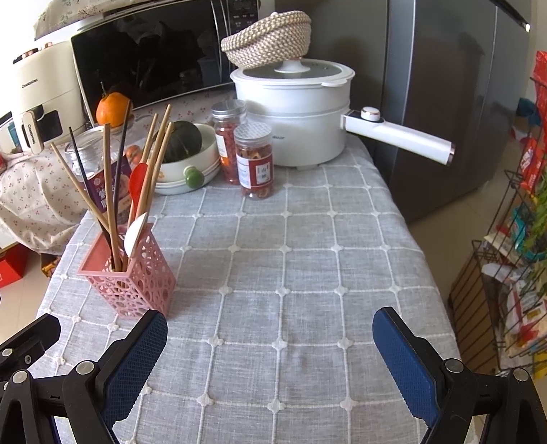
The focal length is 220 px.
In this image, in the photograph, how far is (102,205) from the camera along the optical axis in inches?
14.74

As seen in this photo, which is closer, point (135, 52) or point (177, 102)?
point (135, 52)

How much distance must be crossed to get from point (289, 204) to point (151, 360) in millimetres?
370

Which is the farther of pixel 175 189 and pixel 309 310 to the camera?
pixel 175 189

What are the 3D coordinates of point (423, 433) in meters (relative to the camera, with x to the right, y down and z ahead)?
(0.150, 0.208, 0.166)

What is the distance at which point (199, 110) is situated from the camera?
2.168 feet

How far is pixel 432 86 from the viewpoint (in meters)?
0.468

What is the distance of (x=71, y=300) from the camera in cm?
30.6

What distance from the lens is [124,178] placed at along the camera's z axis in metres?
0.395

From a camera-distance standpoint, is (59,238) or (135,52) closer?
(135,52)

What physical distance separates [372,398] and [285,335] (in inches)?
4.75

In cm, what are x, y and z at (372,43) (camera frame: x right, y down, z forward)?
(22.4, -40.8, 46.9)

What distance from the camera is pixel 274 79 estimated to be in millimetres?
395

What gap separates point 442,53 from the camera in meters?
0.416

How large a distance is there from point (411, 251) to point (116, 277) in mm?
380

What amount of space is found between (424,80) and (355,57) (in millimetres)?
182

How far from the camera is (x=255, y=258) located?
362 mm

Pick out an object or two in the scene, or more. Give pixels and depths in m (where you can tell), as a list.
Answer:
- long handle (400, 136): 0.408 m
- wire rack (516, 242)
- white pot (292, 113): 0.421 m
- pink perforated utensil basket (130, 275): 0.227 m
